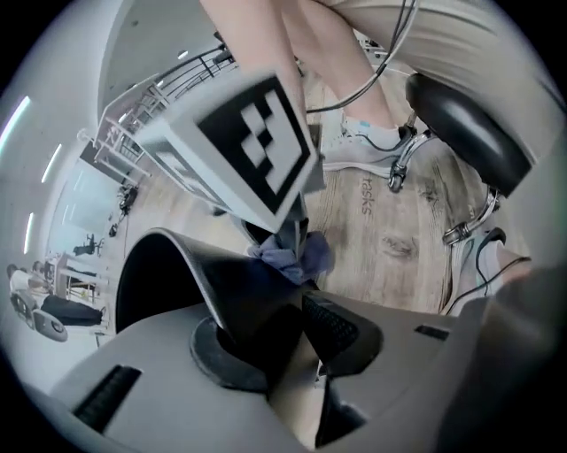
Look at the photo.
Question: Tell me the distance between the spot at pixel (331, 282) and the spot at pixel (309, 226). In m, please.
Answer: 0.133

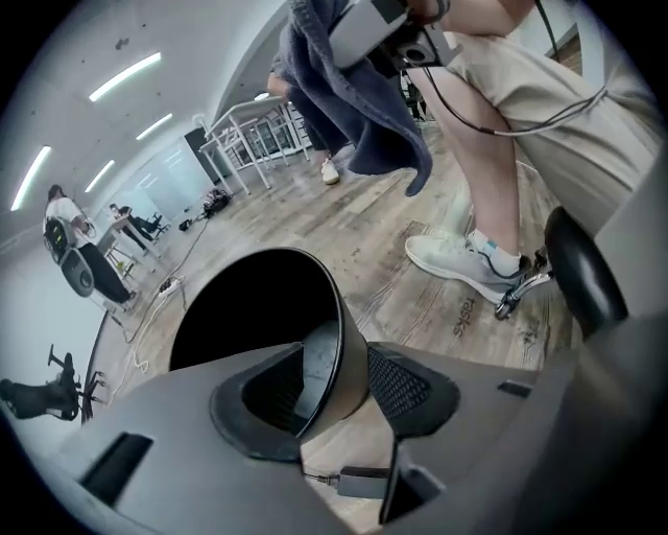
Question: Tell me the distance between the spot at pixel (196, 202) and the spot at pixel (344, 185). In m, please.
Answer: 4.848

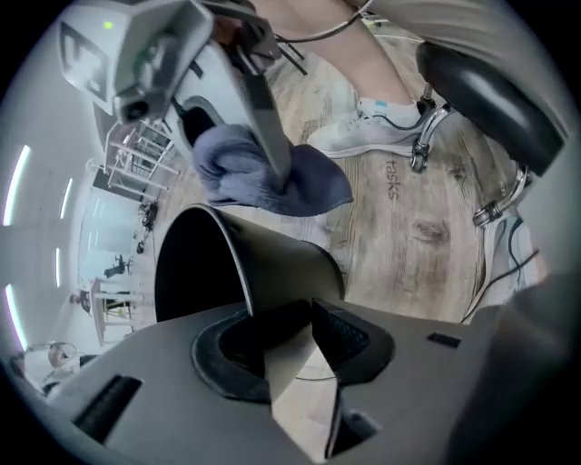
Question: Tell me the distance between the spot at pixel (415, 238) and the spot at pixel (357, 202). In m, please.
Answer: 0.141

